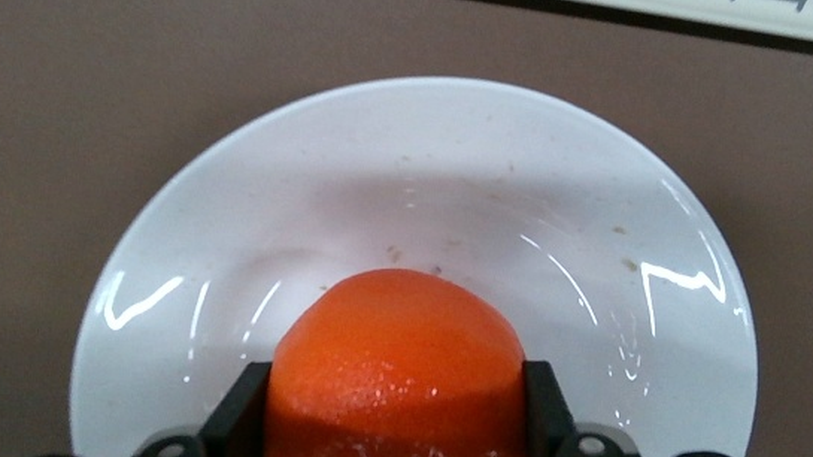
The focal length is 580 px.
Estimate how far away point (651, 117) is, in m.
0.21
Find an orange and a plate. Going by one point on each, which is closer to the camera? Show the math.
Orange: at (397, 396), depth ≈ 13.2 cm
Plate: at (494, 187), depth ≈ 19.5 cm
Depths: 13.2 < 19.5
Closer to the camera: orange
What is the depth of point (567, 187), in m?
0.19
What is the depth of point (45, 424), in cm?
21.3
